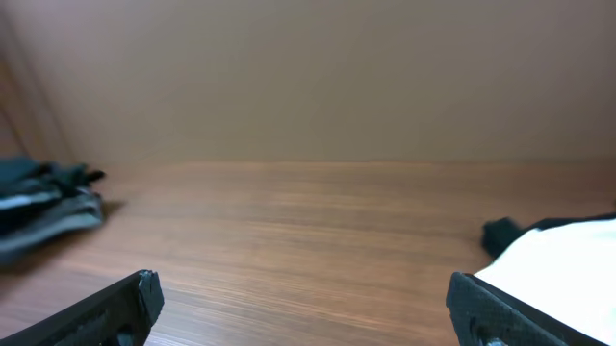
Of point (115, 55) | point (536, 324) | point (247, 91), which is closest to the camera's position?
point (536, 324)

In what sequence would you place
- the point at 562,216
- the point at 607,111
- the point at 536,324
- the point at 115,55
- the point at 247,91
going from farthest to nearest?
the point at 115,55
the point at 247,91
the point at 607,111
the point at 562,216
the point at 536,324

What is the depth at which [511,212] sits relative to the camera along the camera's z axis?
1.346ft

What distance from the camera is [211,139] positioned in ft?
2.45

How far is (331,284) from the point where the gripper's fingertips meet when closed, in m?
0.27

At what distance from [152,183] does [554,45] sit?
78.3 cm

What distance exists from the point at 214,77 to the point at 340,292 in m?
0.52

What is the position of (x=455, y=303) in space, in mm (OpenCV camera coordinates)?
(45, 39, 92)

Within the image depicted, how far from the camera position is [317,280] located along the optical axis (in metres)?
0.35

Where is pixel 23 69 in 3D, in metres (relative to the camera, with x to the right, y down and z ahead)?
(-0.744, -0.271, 0.818)

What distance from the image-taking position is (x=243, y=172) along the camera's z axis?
0.68 m

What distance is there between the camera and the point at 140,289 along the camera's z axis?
3.31 inches

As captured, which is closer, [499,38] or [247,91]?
[499,38]

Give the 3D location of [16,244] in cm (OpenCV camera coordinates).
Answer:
(-44.6, 11.3, 47.9)

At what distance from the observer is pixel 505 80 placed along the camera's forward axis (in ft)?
1.63

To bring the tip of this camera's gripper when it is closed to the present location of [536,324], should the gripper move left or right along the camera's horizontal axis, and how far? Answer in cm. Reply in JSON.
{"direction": "right", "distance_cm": 4.7}

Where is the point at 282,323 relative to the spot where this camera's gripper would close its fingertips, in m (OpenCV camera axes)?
(-0.022, 0.116, 0.214)

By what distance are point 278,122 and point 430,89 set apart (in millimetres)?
304

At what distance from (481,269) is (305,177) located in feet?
1.14

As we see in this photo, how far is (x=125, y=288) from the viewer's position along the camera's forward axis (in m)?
0.08

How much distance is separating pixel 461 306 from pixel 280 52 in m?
0.58

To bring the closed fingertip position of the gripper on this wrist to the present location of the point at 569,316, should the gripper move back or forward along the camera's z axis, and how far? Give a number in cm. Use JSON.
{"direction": "forward", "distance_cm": 16.3}

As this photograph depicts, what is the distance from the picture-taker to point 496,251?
0.34 meters

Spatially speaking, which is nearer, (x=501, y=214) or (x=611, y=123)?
(x=501, y=214)

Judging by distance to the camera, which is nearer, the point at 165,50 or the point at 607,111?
the point at 607,111

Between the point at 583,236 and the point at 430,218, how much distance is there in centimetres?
15.8

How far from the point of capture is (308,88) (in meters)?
0.61
